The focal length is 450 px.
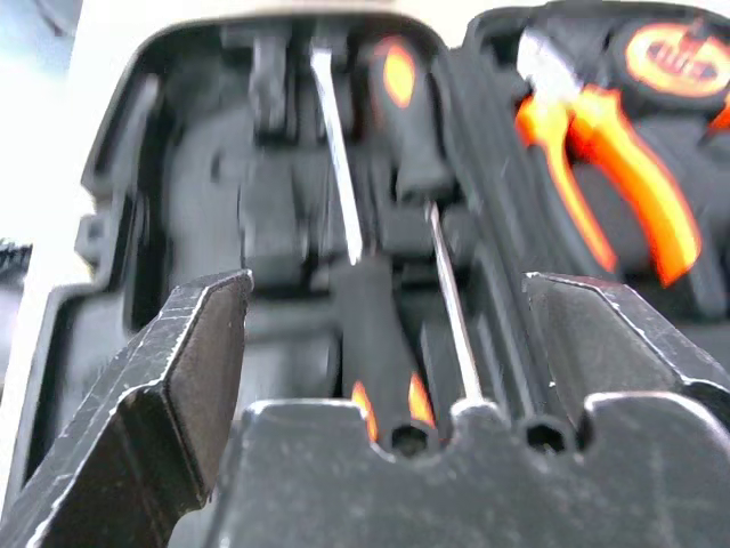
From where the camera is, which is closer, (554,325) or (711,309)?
(554,325)

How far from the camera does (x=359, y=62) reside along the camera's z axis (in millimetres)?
210

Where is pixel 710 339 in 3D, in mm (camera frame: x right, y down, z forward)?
(109, 21, 142)

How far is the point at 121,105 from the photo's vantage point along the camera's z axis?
0.178 metres

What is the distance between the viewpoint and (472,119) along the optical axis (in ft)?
0.596

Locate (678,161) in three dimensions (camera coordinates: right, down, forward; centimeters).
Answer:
(12.2, -4.2, 17.6)

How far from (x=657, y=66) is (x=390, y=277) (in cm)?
15.9

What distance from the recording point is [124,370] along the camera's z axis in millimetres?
60

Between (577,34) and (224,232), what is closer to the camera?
(224,232)

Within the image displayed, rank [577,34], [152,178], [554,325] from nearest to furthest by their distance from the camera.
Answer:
[554,325], [152,178], [577,34]

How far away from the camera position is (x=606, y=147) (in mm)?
179

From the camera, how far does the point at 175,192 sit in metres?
0.182

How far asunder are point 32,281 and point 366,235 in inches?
5.01

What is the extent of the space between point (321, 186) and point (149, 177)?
2.59 inches

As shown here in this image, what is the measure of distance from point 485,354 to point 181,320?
102mm

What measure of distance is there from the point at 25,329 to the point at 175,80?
0.121 meters

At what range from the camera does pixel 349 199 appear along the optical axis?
164mm

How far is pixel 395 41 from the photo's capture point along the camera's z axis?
0.210 m

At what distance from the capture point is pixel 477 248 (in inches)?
6.17

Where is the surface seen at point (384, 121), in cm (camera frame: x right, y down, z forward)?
(1.0, -6.1, 18.6)

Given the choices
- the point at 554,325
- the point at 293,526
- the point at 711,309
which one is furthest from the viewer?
the point at 711,309

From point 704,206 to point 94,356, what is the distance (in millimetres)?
211
